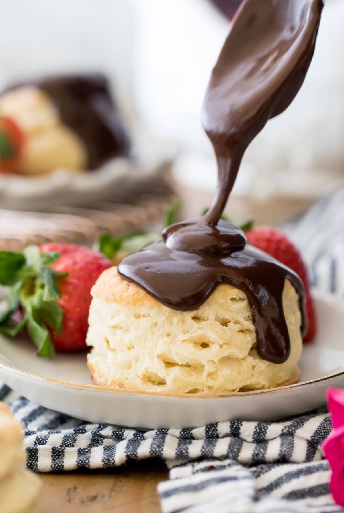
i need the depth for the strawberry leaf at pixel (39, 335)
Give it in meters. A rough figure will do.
0.27 m

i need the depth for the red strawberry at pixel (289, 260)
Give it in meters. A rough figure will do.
0.30 m

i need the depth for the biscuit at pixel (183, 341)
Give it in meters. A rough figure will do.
0.24 m

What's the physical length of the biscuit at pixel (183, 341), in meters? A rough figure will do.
0.06 m

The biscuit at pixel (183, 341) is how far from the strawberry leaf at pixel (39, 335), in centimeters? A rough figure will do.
6 cm

